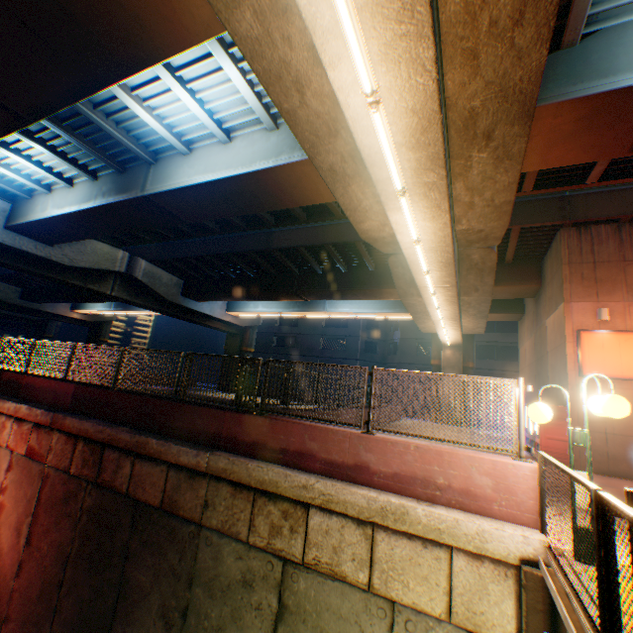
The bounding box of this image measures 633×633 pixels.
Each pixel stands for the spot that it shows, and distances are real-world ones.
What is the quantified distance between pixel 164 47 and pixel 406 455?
881cm

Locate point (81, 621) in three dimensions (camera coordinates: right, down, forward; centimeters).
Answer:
(-544, 707, 737)

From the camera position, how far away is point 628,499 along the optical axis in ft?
8.11

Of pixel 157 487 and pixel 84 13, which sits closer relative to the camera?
pixel 84 13

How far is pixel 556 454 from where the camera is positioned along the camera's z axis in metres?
11.0

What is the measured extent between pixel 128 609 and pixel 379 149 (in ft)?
36.2

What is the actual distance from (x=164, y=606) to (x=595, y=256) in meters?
16.6

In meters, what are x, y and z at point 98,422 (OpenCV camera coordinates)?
(-5.91, 2.87, 8.62)

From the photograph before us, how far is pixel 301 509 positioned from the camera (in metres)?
5.85

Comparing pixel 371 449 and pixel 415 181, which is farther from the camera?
pixel 415 181

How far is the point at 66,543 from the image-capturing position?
323 inches

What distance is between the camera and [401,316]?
24.3 metres

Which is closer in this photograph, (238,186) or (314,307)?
(238,186)

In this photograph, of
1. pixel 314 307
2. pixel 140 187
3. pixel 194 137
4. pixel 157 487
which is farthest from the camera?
pixel 314 307

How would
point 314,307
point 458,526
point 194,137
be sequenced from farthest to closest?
point 314,307
point 194,137
point 458,526

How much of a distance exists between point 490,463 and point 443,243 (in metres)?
6.26

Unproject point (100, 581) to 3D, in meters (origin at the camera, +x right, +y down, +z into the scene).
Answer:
(-5.07, 6.23, 7.46)

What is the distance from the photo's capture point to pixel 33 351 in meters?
11.6

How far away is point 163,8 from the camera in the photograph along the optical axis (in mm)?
5405

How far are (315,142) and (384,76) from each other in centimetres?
247

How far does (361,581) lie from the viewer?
5.17m

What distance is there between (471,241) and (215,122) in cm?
931

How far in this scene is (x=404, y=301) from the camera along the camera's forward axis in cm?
1760
